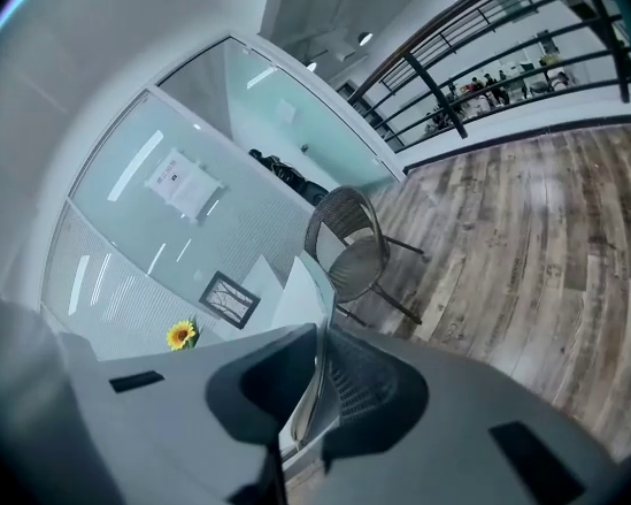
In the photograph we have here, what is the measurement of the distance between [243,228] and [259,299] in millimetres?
839

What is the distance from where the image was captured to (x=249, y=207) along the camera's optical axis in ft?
3.892

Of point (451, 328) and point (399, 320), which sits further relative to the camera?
point (399, 320)

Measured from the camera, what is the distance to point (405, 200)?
1.392 metres

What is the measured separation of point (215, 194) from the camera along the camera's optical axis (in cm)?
108.2

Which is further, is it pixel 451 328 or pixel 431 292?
pixel 431 292

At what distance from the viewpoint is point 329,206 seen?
0.941 m

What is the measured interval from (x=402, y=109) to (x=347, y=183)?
1188 millimetres

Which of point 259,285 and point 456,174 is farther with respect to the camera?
point 456,174

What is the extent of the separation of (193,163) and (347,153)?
150.9 cm

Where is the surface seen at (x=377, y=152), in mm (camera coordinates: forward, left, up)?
(1496, -613, 993)

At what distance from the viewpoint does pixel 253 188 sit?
117.6 cm

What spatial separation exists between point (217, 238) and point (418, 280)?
132.5 centimetres

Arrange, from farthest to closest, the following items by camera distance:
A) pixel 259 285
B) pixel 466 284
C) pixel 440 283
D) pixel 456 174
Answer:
pixel 456 174 → pixel 440 283 → pixel 466 284 → pixel 259 285

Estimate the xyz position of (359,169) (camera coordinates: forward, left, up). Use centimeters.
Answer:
(186.9, -51.1, 97.6)

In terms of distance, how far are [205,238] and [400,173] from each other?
1883mm

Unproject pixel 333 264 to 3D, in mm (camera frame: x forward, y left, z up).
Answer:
(1048, -111, -71)

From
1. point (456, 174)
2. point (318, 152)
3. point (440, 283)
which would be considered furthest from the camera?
point (318, 152)

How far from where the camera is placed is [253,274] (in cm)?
86.2

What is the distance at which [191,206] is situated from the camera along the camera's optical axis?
1022mm

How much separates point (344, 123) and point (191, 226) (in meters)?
1.573

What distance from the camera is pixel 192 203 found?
40.19 inches

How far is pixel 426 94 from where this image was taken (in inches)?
34.92
